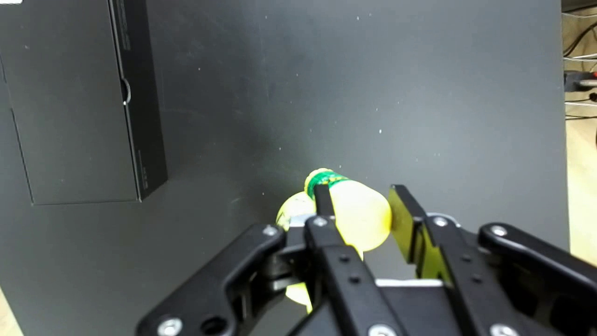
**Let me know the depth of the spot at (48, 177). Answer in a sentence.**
The spot at (48, 177) lies at roughly 309 mm from the camera.

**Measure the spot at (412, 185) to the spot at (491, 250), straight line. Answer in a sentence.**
The vector from the spot at (412, 185) to the spot at (491, 250) has a length of 295 mm.

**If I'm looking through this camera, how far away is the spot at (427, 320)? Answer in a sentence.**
The spot at (427, 320) appears at a camera distance of 83 mm.

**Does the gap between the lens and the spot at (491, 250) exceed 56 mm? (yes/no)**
yes

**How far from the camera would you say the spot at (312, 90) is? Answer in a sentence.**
The camera is separated from the spot at (312, 90) by 376 mm.

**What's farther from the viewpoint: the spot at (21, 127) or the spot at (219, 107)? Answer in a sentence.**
Comparing the spot at (219, 107) and the spot at (21, 127), the more distant object is the spot at (219, 107).

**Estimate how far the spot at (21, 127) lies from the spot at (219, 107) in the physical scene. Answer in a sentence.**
As the crow flies, the spot at (219, 107) to the spot at (21, 127) is 176 mm.

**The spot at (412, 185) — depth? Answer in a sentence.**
The camera is separated from the spot at (412, 185) by 404 mm.

